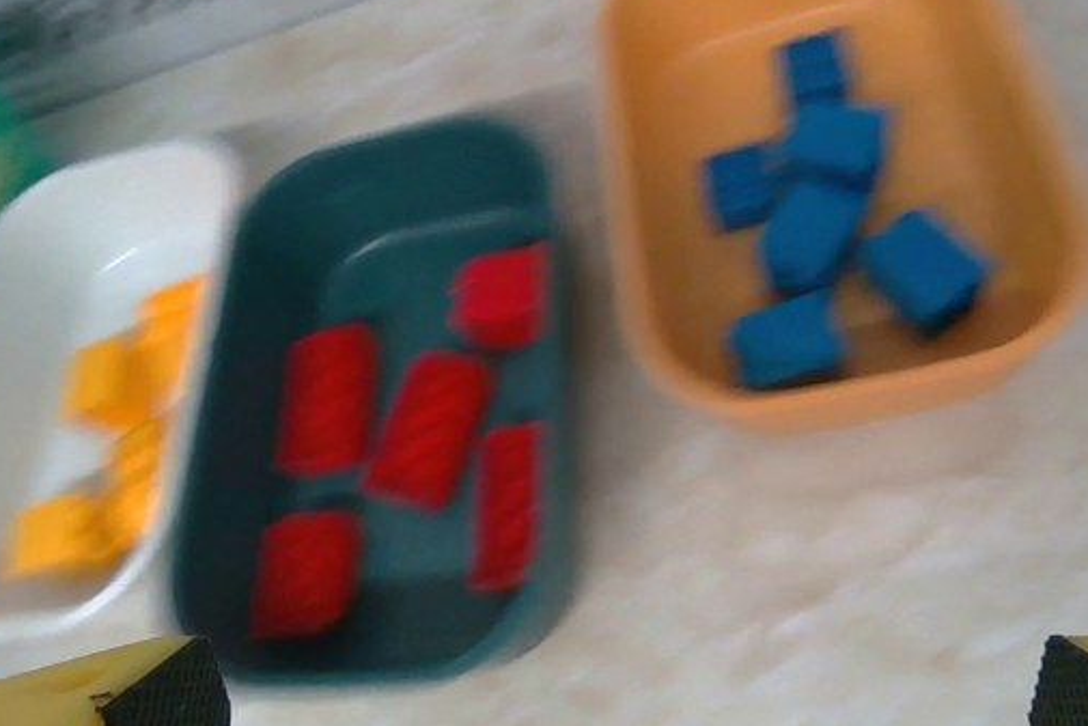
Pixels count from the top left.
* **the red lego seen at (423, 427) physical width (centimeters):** 4
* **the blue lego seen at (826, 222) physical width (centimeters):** 4
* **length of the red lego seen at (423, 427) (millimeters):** 70
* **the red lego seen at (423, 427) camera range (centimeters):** 37
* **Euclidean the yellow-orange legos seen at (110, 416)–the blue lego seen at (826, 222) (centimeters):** 37
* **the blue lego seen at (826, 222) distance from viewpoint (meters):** 0.35
